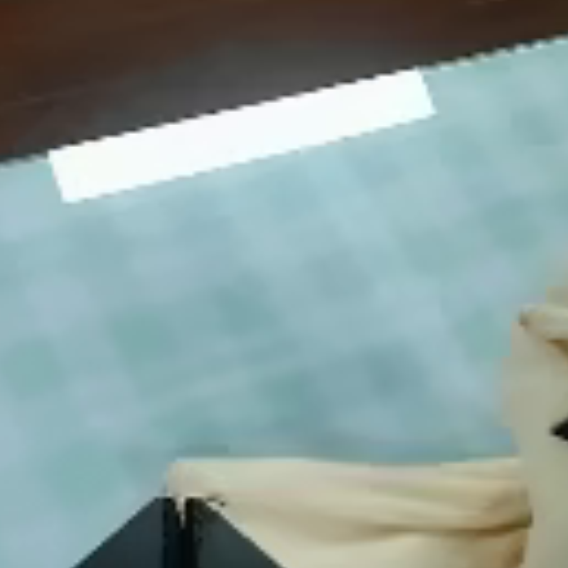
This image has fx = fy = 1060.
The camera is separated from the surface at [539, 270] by 80.6 centimetres.
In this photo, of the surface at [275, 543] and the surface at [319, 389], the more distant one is the surface at [319, 389].
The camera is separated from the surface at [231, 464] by 63.6 centimetres.
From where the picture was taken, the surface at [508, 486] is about 65.4 centimetres away.
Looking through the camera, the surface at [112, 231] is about 72.0 centimetres away.
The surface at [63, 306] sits 67.9 centimetres from the camera.
